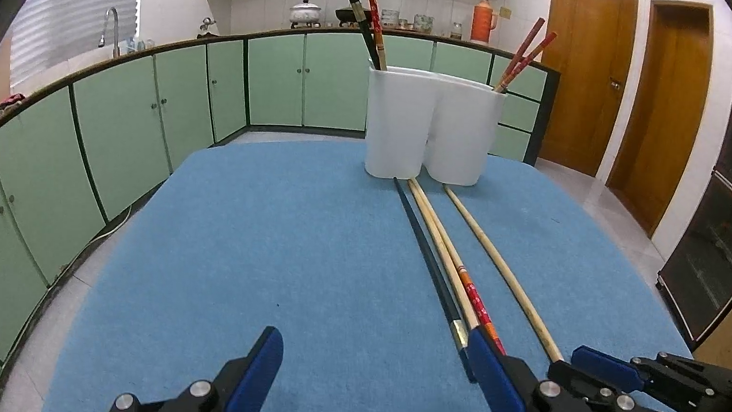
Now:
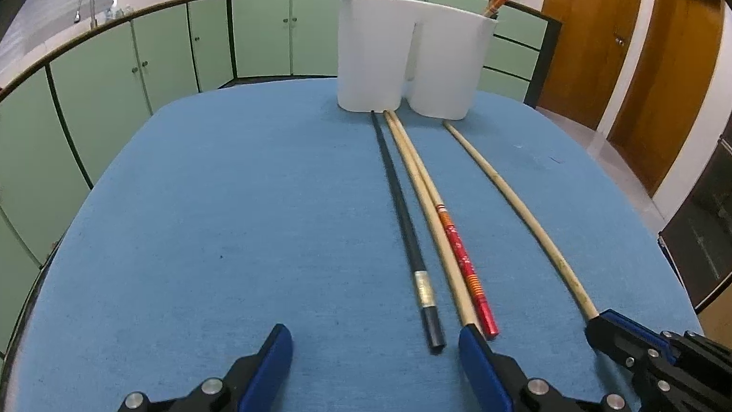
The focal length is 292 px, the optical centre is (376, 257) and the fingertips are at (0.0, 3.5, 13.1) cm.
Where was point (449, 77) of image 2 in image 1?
[465, 149]
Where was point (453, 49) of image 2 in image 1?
[469, 123]
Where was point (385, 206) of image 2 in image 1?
[416, 269]
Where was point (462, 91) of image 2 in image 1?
[474, 159]
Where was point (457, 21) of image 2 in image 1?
[473, 97]
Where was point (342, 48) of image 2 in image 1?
[372, 119]
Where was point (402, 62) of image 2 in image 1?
[424, 134]
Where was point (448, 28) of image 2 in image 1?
[465, 103]
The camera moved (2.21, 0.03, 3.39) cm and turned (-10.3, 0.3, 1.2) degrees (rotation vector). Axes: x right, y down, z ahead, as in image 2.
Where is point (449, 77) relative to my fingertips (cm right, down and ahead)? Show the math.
In image 1: (465, 149)
Lens distortion: too large to triangulate
Depth ≈ 23.8 cm
Right of the camera ≈ 7.2 cm
Down from the camera ≈ -17.4 cm
From the fingertips = (right, down, depth) − fingertips = (7.2, -17.4, 23.8) − (0.0, 3.5, 13.1) = (7.2, -20.9, 10.7) cm
Is that point where the fingertips would close? no
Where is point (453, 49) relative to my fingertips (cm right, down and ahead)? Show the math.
In image 1: (469, 123)
Lens distortion: too large to triangulate
Depth ≈ 21.2 cm
Right of the camera ≈ 7.1 cm
Down from the camera ≈ -19.2 cm
From the fingertips = (right, down, depth) − fingertips = (7.1, -19.2, 21.2) − (0.0, 3.5, 13.1) = (7.1, -22.7, 8.1) cm
Is that point where the fingertips would close? no
